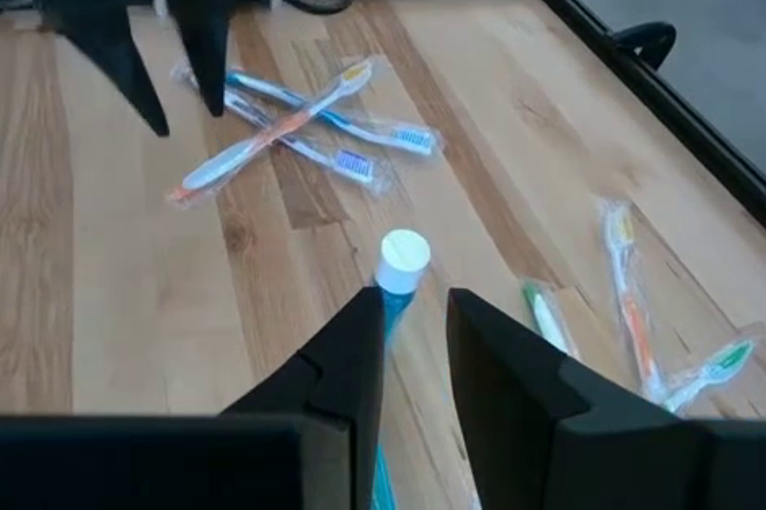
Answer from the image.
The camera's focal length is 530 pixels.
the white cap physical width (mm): 20
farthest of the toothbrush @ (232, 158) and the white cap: toothbrush
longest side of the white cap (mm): 29
